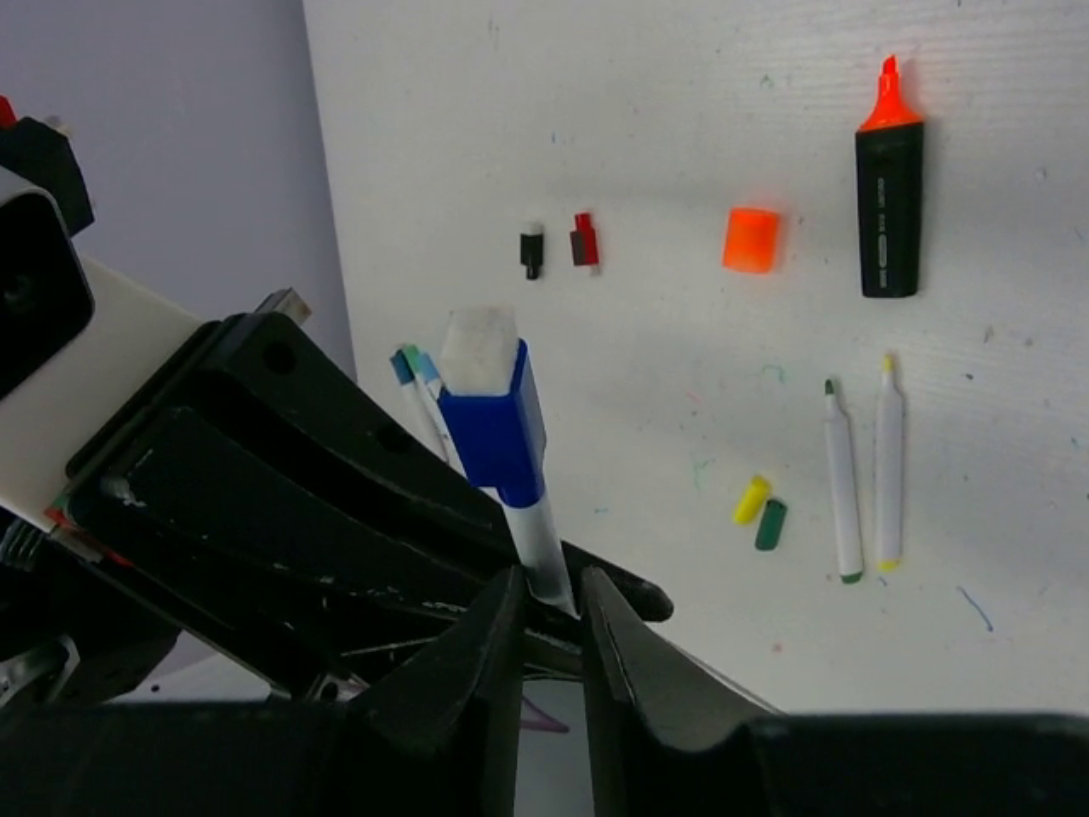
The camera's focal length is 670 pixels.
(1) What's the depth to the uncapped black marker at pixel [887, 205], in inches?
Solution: roughly 11.2 inches
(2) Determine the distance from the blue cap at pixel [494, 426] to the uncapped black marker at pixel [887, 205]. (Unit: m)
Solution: roughly 0.257 metres
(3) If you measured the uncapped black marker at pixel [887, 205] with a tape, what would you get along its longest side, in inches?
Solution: roughly 3.9 inches
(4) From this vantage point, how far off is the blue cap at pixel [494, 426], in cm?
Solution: roughly 9.9 centimetres
